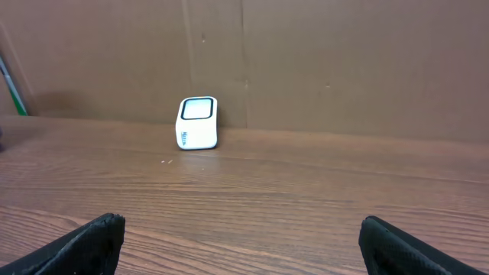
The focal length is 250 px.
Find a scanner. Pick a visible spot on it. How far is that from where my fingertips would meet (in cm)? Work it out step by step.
Where the fingertips would meet: at (241, 227), depth ≈ 9.5 cm
Scanner: at (198, 121), depth ≈ 54.4 cm
Ahead = object depth - fingertip depth = 54.4 - 9.5 = 44.9 cm
Right of the fingertips ≈ -9.6 cm
Down from the fingertips ≈ -6.7 cm
Straight-line distance = √(ahead² + right² + down²) = √(44.9² + (-9.6)² + (-6.7)²) = 46.4 cm
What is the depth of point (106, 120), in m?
0.778
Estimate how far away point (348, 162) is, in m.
0.480
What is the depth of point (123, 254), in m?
0.309
